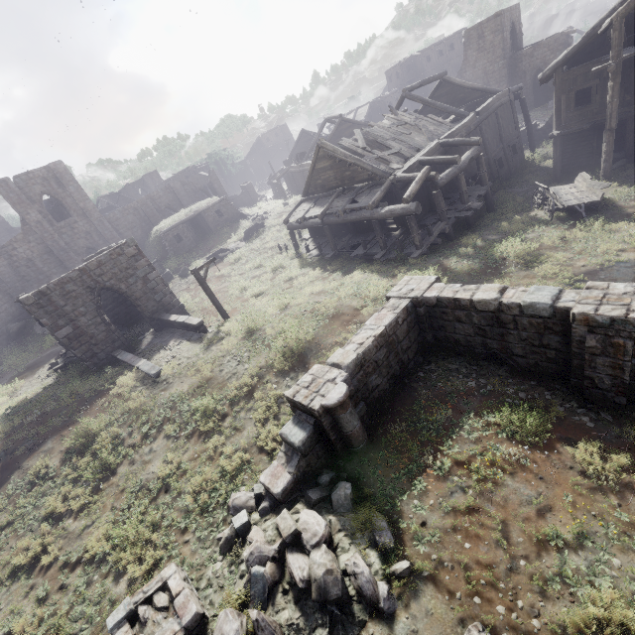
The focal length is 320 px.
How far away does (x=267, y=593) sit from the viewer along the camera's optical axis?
597 cm

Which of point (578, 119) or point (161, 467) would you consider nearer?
point (161, 467)

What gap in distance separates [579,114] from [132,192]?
81.6 meters

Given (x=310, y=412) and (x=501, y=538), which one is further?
(x=310, y=412)

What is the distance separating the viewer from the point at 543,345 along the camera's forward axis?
26.3 feet

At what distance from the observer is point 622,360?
21.3 feet

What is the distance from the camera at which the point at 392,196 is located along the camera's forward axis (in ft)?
61.1

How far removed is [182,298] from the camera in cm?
2427

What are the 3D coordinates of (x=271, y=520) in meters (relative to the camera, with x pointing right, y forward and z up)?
(-1.04, 7.13, -4.56)

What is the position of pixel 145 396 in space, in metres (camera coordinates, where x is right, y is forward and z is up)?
(-6.97, 12.85, -3.19)

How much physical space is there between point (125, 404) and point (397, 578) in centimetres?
1175

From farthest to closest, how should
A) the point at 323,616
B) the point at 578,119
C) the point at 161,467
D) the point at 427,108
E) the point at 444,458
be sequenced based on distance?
the point at 427,108, the point at 578,119, the point at 161,467, the point at 444,458, the point at 323,616

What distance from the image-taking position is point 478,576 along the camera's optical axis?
5.51 meters

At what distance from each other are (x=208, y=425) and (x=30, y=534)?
5721 mm

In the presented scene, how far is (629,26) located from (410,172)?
1466 cm

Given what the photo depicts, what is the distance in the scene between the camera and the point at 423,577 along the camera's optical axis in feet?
18.8

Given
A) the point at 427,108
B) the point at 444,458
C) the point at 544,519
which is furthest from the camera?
the point at 427,108

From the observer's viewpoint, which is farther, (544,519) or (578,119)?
(578,119)

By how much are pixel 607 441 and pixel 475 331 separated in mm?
3671

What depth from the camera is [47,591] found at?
25.3 feet

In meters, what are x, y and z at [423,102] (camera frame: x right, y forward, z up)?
(7.68, 23.06, 15.60)

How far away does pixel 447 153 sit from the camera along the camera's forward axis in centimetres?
2000

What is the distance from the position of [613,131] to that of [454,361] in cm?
1604
